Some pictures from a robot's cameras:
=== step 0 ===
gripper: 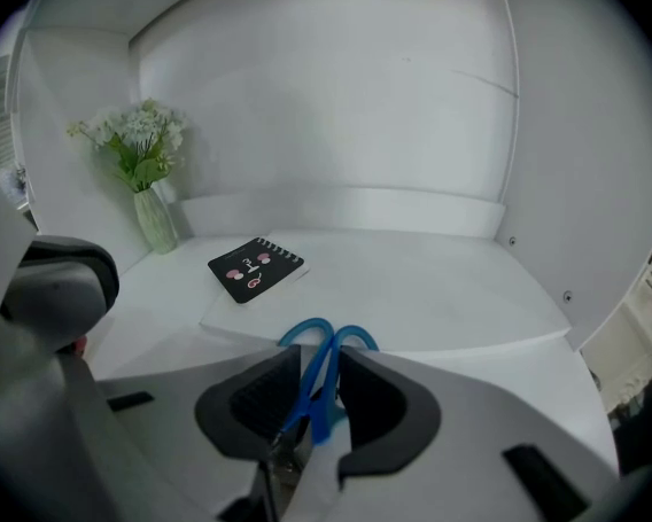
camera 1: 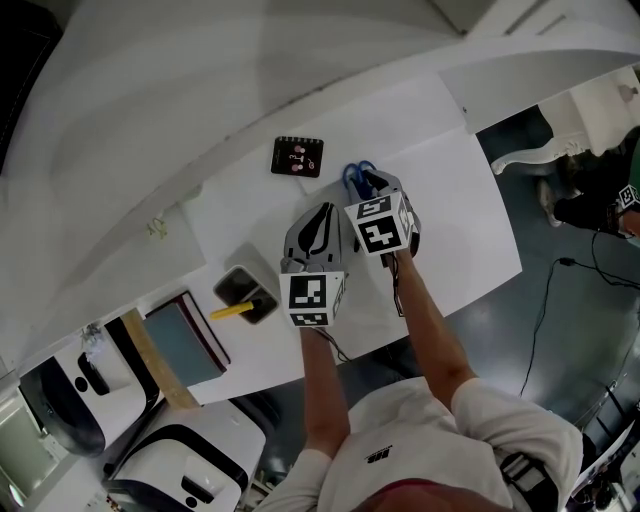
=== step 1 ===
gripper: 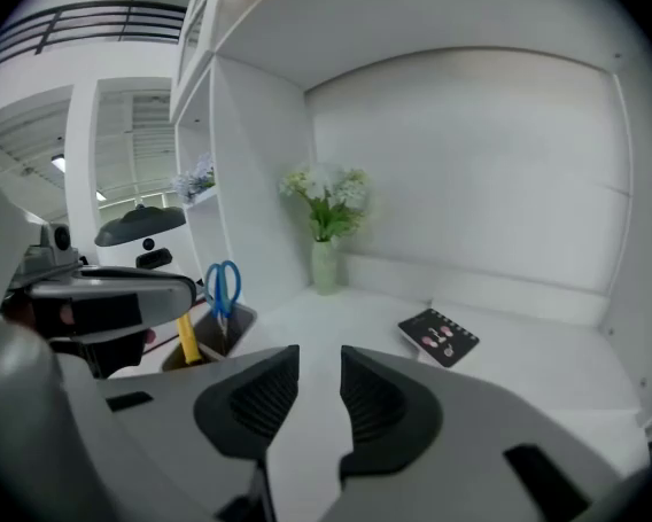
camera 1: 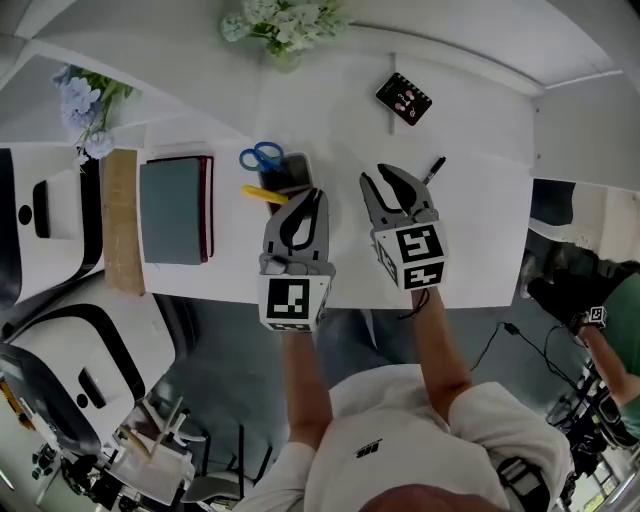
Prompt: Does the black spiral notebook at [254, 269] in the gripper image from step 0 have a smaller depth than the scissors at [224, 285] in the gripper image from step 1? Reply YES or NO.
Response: YES

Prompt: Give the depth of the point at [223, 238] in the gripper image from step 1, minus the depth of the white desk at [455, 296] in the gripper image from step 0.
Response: 34.2 cm

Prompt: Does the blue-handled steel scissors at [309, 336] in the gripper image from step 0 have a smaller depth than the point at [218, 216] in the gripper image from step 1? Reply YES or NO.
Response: YES

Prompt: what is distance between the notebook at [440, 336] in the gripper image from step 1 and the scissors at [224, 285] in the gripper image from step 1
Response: 30.9 cm

